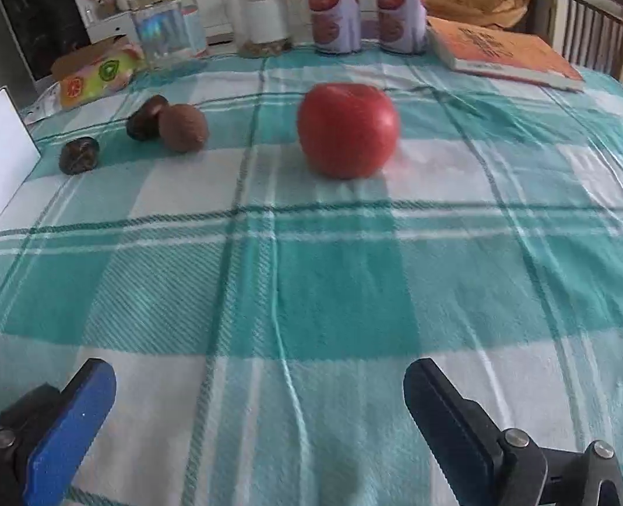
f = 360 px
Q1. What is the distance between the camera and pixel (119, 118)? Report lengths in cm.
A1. 34.7

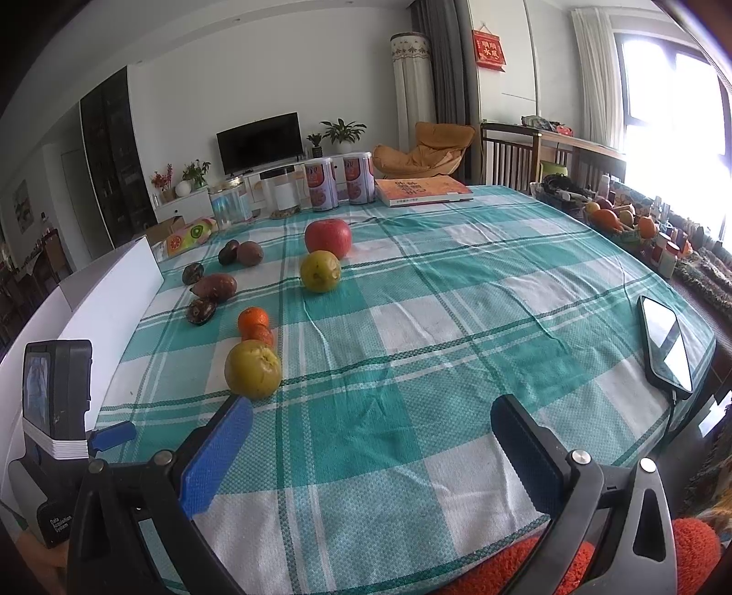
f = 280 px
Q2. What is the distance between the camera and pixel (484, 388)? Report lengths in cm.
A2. 20.8

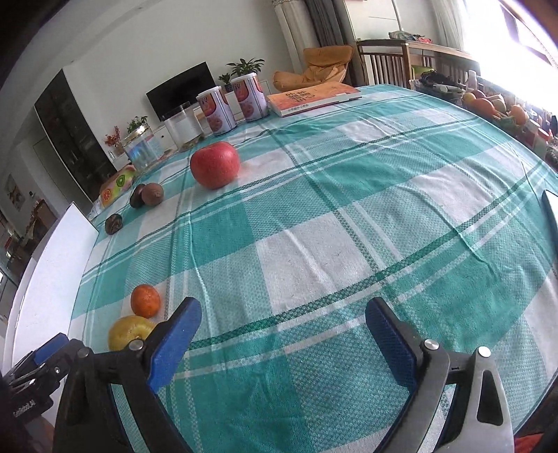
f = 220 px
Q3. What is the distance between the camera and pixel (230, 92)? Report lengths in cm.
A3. 213.6

